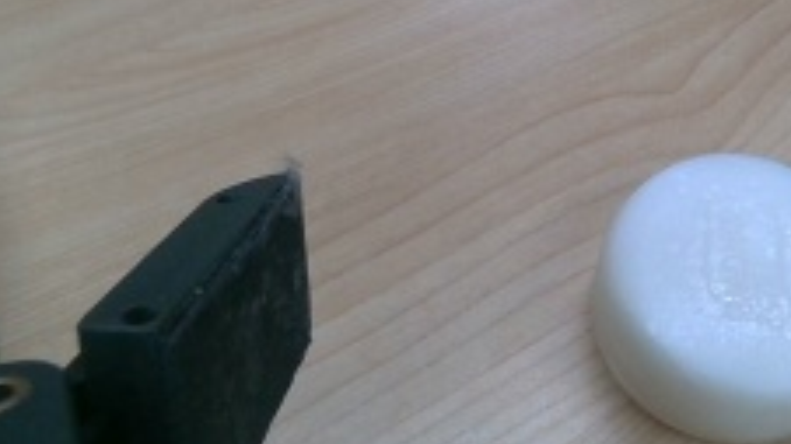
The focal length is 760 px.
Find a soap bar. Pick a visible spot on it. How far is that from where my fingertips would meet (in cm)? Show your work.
Where the fingertips would meet: pixel (562, 225), depth ~ 11.4 cm
Soap bar: pixel (726, 354), depth ~ 15.7 cm
Forward = object depth - fingertip depth = 15.7 - 11.4 = 4.3 cm
Right of the fingertips ~ 3.8 cm
Down from the fingertips ~ 3.0 cm
Total distance = sqrt(forward**2 + right**2 + down**2) = sqrt(4.3**2 + 3.8**2 + 3.0**2) = 6.5 cm
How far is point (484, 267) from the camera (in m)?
0.210
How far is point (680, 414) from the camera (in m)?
0.167
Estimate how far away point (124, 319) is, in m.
0.067
